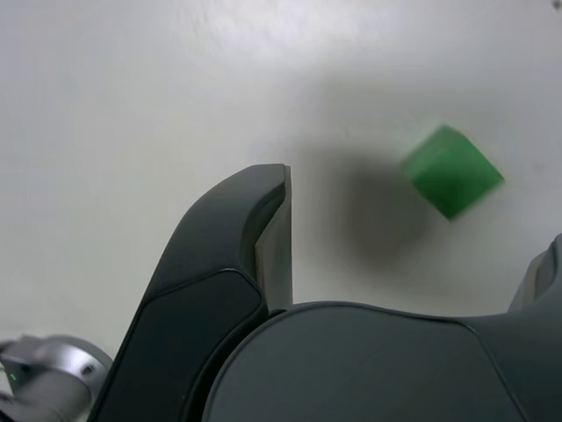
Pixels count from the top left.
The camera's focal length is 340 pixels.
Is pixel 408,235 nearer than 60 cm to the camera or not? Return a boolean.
True
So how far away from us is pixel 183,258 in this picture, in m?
0.082 m
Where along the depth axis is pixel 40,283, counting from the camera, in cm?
33.6 cm
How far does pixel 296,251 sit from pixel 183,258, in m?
0.210 m
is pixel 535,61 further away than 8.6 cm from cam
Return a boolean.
True
